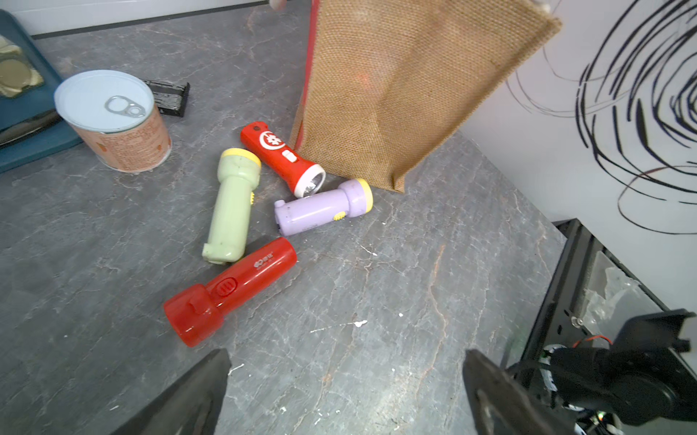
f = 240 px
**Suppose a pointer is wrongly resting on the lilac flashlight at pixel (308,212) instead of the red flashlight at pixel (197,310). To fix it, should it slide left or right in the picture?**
left

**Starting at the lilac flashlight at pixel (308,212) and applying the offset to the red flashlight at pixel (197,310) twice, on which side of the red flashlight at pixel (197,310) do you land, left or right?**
left

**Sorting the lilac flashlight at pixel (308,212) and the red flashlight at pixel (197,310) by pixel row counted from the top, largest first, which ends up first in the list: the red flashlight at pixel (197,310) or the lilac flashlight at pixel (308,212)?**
the red flashlight

